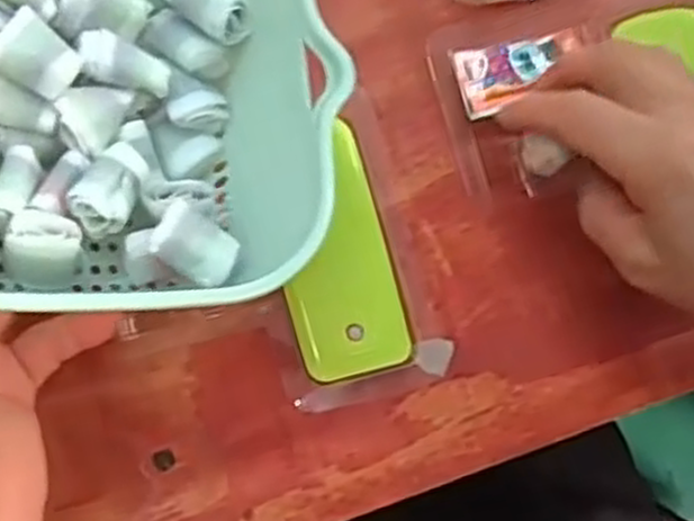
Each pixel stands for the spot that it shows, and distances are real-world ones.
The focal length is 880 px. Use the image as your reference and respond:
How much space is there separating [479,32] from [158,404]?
0.21m

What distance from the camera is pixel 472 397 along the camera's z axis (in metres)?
0.37

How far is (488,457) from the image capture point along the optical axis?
36.4 centimetres

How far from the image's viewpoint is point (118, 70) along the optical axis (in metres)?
0.30

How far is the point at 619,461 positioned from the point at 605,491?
0.02 meters

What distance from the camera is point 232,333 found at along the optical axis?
0.35 m

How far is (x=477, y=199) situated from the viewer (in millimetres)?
389

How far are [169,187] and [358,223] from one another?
9.0cm

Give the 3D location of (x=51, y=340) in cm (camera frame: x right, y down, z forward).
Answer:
(-9.9, 2.7, 28.0)

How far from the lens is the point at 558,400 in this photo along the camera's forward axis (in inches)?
14.87

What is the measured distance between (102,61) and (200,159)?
2.03 inches

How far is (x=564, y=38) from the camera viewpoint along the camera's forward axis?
39.9 centimetres

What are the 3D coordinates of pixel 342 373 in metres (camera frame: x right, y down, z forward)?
(-0.003, 0.045, 0.349)

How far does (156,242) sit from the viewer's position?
27.4 centimetres

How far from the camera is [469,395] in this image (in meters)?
0.37

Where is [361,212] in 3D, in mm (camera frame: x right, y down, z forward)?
(4, -19, 363)
